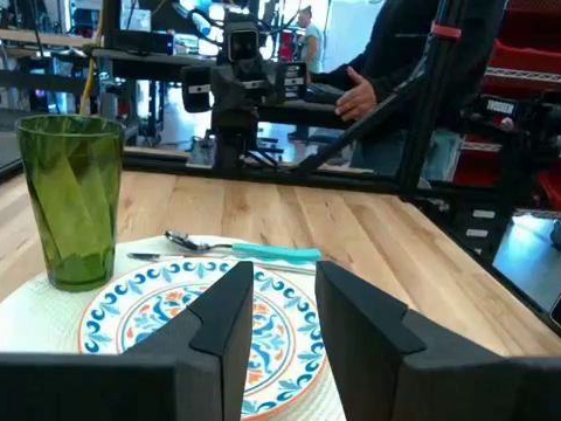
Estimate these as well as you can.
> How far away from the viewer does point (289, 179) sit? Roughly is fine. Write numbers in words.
Seven hundred fifty-eight millimetres.
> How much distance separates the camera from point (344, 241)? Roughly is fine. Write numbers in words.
Five hundred forty-eight millimetres.
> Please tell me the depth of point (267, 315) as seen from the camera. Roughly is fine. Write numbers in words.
Three hundred fifty-five millimetres.
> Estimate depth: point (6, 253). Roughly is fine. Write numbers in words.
Four hundred one millimetres.
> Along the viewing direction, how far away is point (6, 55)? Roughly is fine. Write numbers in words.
Two thousand eight hundred ninety-five millimetres.
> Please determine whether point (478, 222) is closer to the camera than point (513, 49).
Yes.
